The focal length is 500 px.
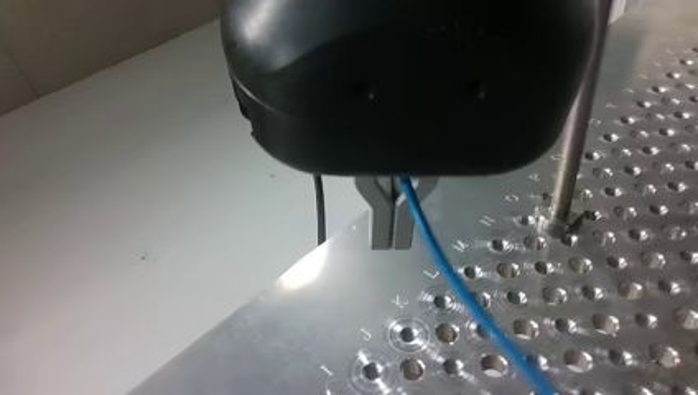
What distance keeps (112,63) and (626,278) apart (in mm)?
2401

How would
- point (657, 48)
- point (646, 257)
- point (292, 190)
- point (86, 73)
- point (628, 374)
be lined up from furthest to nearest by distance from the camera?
point (86, 73)
point (292, 190)
point (657, 48)
point (646, 257)
point (628, 374)

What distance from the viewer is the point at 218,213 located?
133.5 centimetres

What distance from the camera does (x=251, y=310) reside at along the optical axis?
20.7 cm

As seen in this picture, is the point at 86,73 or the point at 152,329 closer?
the point at 152,329

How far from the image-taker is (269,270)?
1166 mm

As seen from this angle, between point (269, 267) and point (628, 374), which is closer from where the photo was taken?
point (628, 374)

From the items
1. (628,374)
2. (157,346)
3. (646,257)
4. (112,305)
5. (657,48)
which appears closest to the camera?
(628,374)

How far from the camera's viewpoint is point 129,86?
1.987 m

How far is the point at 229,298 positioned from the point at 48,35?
1.543m

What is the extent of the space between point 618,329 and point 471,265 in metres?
0.058

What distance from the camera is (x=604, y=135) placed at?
26.5 cm

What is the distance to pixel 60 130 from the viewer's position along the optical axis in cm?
178.9

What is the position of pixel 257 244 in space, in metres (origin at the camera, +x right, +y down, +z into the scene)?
(-0.239, 0.077, 1.234)

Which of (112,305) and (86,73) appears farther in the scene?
(86,73)

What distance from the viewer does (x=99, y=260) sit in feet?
4.129

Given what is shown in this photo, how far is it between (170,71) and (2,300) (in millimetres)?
1157

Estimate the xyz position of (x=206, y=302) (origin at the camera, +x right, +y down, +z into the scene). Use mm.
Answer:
(-330, 199, 1119)

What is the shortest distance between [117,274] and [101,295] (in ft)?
0.210

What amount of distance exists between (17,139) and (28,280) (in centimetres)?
80.7

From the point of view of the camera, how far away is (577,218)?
0.730 feet

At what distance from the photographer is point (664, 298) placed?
186 millimetres

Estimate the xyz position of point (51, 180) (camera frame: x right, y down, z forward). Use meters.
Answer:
(-0.937, -0.102, 1.555)
